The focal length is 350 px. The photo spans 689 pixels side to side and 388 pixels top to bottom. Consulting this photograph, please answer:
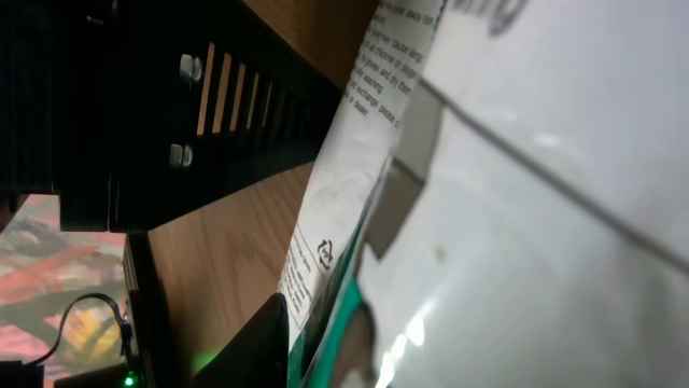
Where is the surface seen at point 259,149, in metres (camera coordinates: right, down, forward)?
(-0.023, -0.012, 0.100)

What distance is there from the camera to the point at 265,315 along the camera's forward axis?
7.8 cm

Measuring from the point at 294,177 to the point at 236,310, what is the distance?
105 millimetres

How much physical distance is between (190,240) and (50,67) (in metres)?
0.256

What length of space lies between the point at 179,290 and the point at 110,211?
0.276 m

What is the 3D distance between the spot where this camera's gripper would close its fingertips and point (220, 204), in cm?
17.1

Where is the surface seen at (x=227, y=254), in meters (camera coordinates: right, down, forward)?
(-0.075, 0.041, 0.229)

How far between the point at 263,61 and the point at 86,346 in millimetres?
1293

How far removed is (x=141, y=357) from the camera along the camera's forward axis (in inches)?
12.21

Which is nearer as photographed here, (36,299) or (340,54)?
(340,54)

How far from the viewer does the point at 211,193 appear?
9.0 cm

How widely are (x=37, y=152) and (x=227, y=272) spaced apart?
7.00 inches

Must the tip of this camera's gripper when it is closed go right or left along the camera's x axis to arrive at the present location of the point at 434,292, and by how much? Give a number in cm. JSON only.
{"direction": "right", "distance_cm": 1.8}

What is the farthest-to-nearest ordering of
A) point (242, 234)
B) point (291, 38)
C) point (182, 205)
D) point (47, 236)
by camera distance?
point (47, 236) → point (242, 234) → point (291, 38) → point (182, 205)

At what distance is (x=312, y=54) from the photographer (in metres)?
0.154

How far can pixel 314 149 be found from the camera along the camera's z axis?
0.117 m

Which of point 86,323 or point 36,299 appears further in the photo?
point 86,323

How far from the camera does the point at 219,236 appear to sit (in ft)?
0.788

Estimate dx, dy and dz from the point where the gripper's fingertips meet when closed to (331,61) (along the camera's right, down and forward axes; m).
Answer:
(-0.004, -0.089, 0.049)

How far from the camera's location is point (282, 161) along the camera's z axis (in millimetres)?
109

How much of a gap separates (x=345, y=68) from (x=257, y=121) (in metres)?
0.055

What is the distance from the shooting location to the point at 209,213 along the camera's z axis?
0.842 ft

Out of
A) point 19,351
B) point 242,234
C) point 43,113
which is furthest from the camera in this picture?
point 19,351

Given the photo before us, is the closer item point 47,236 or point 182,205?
point 182,205

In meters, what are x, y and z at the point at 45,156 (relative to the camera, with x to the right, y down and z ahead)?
(-0.054, -0.006, 0.063)

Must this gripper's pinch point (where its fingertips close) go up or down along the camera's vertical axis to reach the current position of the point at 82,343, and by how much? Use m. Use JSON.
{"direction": "down", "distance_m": 0.408}

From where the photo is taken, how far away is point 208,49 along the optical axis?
0.255 feet
